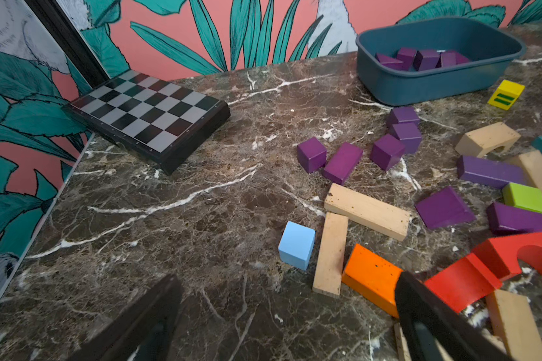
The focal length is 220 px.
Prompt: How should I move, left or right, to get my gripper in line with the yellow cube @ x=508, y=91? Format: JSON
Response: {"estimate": "right"}

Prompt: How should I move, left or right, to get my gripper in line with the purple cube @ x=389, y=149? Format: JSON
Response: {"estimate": "right"}

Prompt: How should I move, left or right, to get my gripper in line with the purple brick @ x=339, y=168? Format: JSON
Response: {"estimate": "right"}

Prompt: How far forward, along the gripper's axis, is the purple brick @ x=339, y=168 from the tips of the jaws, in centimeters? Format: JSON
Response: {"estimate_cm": 18.5}

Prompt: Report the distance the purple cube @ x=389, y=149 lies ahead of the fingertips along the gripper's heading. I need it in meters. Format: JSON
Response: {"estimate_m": 0.190}

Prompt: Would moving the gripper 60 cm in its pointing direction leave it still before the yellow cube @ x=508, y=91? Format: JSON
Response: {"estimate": false}

